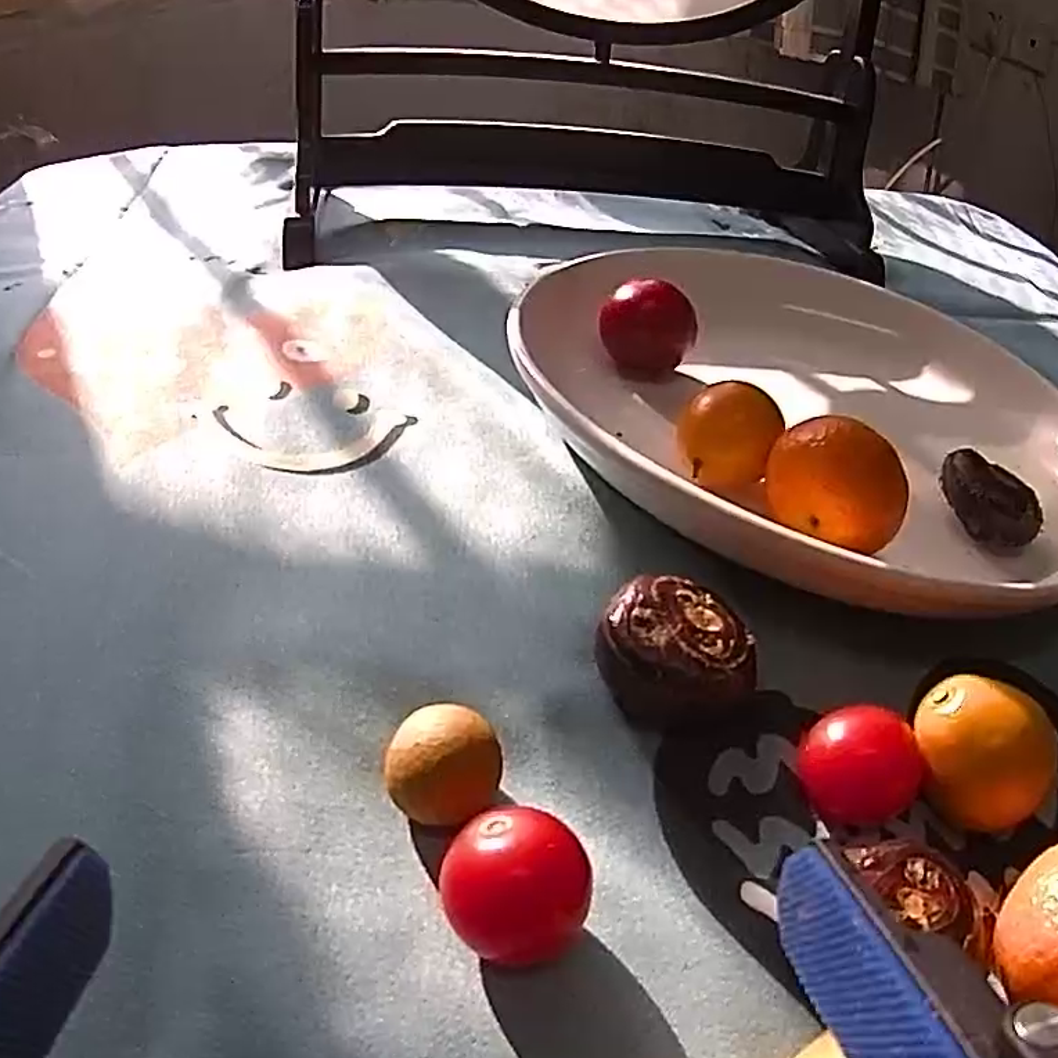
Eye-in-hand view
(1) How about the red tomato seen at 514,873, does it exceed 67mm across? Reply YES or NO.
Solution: NO
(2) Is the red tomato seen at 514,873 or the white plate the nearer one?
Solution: the red tomato
